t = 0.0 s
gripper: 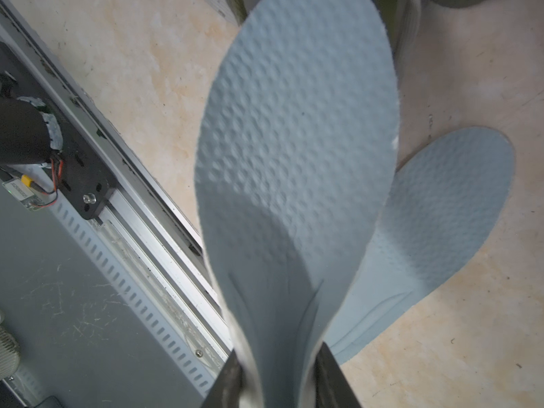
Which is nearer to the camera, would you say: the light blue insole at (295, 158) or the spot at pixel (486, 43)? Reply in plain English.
Comparing how far the light blue insole at (295, 158) and the spot at pixel (486, 43) are from the camera, the nearer is the light blue insole at (295, 158).
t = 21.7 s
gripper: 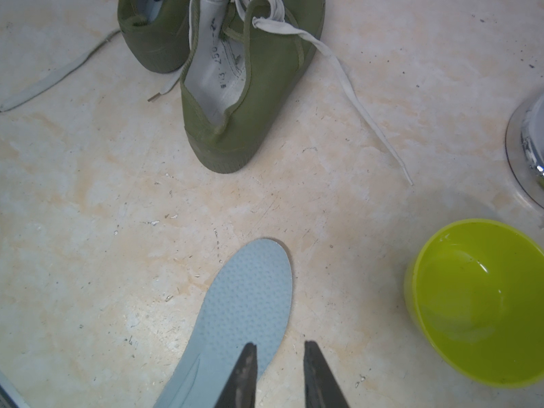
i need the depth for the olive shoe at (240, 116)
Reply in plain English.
The olive shoe at (240, 116) appears at a camera distance of 8.4 in.
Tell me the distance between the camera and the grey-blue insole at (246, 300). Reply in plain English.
The photo places the grey-blue insole at (246, 300) at a depth of 8.5 in.
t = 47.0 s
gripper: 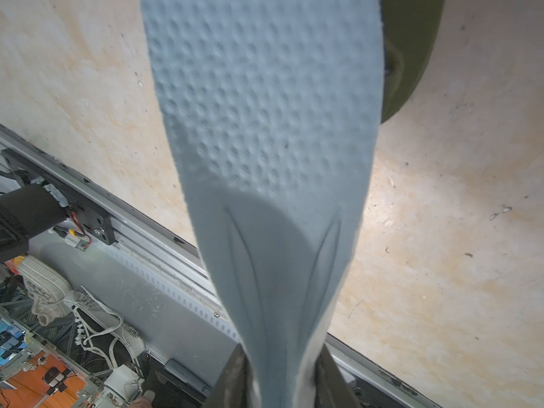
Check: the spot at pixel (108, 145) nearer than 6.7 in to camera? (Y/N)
N
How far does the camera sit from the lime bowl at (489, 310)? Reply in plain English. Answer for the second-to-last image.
Looking through the camera, the lime bowl at (489, 310) is about 7.5 in away.
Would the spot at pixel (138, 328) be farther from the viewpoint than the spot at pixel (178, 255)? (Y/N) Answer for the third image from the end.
Y
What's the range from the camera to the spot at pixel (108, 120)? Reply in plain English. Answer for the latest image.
The depth of the spot at pixel (108, 120) is 9.9 in.
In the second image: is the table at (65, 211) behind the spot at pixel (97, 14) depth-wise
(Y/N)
N
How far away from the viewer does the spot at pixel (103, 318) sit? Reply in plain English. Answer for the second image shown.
From where the picture was taken, the spot at pixel (103, 318) is about 9.0 in away.
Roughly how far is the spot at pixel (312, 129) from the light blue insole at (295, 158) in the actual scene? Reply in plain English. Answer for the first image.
From the spot at pixel (312, 129) to the light blue insole at (295, 158) it is 0.4 in.
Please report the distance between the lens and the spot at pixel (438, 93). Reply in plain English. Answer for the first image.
The spot at pixel (438, 93) is at a depth of 6.4 in.
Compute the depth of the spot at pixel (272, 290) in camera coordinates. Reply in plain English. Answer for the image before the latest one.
The estimated depth of the spot at pixel (272, 290) from the camera is 8.5 in.
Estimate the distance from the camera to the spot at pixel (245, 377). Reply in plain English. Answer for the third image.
The spot at pixel (245, 377) appears at a camera distance of 2.9 in.
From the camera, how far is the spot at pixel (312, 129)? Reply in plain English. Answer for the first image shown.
The camera is separated from the spot at pixel (312, 129) by 2.8 in.
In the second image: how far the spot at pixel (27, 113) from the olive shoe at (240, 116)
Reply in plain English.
Taking depth into account, the spot at pixel (27, 113) and the olive shoe at (240, 116) are 11.2 in apart.
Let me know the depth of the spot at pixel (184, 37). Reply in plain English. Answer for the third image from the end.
The photo places the spot at pixel (184, 37) at a depth of 8.5 in.
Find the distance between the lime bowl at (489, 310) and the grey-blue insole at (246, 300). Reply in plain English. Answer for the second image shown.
The Euclidean distance from the lime bowl at (489, 310) to the grey-blue insole at (246, 300) measures 8.7 in.
